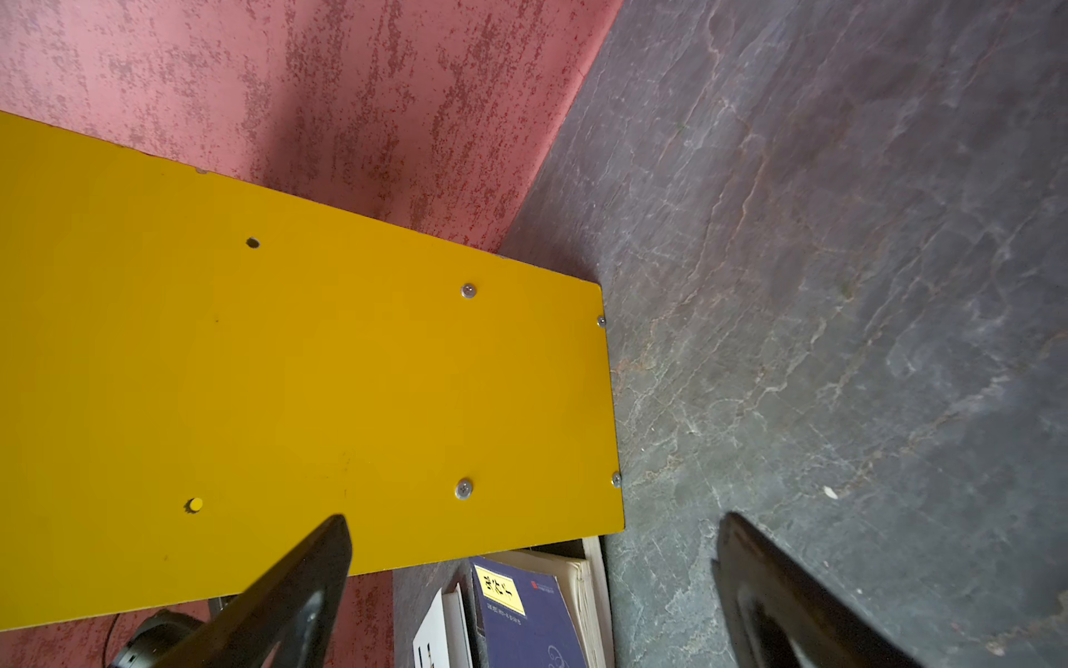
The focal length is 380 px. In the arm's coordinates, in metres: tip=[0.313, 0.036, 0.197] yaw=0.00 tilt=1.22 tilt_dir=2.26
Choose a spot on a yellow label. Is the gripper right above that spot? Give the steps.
Yellow label: at (498, 588)
Where the gripper would land: (853, 502)
Error right in the image: about -0.287 m
Error up in the image: about -0.087 m
Image right, in the arm's axes = (cos(yaw), sin(yaw)) = (cos(0.00), sin(0.00)) = (1.000, 0.000)
Image up, in the arm's axes = (-sin(yaw), cos(yaw)) = (0.000, 1.000)
Move = error right * image right + error up * image up = -0.287 * (1.000, 0.000) + (-0.087) * (0.000, 1.000) = (-0.287, -0.087) m
Target = tip + move = (0.313, 0.036) + (-0.287, -0.087) = (0.026, -0.051) m
Length of the move = sqrt((-0.287)^2 + (-0.087)^2) = 0.300 m
Lined up (within 0.02 m)? 0.300 >= 0.02, so no
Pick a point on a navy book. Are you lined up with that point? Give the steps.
Navy book: at (532, 638)
Where the gripper would land: (853, 502)
Error right in the image: about -0.241 m
Error up in the image: about -0.114 m
Image right, in the arm's axes = (cos(yaw), sin(yaw)) = (cos(0.00), sin(0.00)) = (1.000, 0.000)
Image up, in the arm's axes = (-sin(yaw), cos(yaw)) = (0.000, 1.000)
Move = error right * image right + error up * image up = -0.241 * (1.000, 0.000) + (-0.114) * (0.000, 1.000) = (-0.241, -0.114) m
Target = tip + move = (0.313, 0.036) + (-0.241, -0.114) = (0.072, -0.078) m
Length of the move = sqrt((-0.241)^2 + (-0.114)^2) = 0.267 m
Lined up (within 0.02 m)? 0.267 >= 0.02, so no
